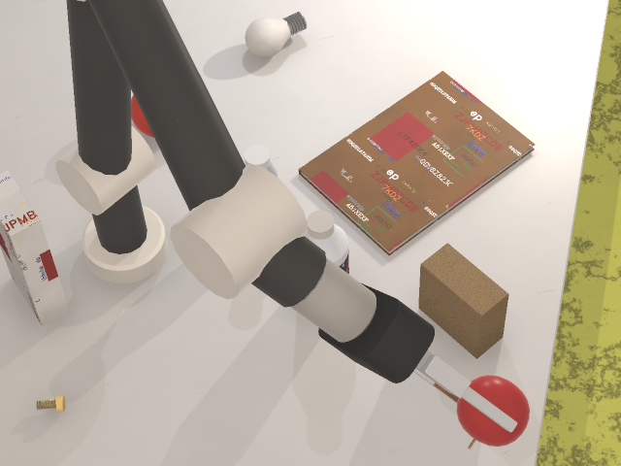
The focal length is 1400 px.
(1) Guess how far the box located at x=29, y=253 is from the lens. [m] A rough figure will do. Just the number.
Solution: 1.5
(2) Guess how far the spot at x=273, y=308 is from the lens. [m] A rough figure will do. Just the number.
Solution: 1.6
(3) Guess how far the bolt located at x=52, y=404 is from the lens. [m] A rough figure will do. Just the number.
Solution: 1.5
(4) Guess how far the spot at x=211, y=36 is from the lens. [m] A rough figure will do. Just the number.
Solution: 1.9
